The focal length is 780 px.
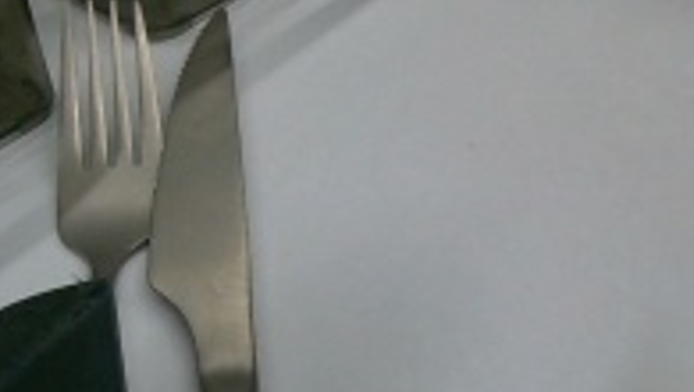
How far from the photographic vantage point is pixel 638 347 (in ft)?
0.528

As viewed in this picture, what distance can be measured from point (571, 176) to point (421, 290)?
0.057m

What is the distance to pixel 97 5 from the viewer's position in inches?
9.20

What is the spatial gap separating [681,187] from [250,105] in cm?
11.7

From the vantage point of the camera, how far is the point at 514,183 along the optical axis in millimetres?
197

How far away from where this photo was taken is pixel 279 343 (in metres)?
0.161

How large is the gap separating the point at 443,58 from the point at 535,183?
56 millimetres

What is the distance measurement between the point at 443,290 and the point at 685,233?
0.215 ft

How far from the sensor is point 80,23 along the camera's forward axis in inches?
9.19

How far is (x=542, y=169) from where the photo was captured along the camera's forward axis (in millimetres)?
201

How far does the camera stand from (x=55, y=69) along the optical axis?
0.220 meters

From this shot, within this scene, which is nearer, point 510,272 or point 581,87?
point 510,272

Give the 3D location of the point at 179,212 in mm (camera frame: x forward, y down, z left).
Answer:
(180, 4, 37)

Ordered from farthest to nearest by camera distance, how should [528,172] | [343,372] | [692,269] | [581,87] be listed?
[581,87] → [528,172] → [692,269] → [343,372]

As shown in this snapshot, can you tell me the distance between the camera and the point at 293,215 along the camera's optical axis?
7.35 inches

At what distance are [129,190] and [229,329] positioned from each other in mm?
47

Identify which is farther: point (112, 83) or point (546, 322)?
point (112, 83)

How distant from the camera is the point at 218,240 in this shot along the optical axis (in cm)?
17.5

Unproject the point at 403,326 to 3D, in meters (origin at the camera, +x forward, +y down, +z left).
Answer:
(0.164, 0.028, -0.012)

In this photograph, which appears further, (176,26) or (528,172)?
(176,26)

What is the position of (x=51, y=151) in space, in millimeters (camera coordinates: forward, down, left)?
(199, -10, 72)

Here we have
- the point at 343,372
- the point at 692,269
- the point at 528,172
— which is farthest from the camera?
the point at 528,172

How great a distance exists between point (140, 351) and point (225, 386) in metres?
0.021
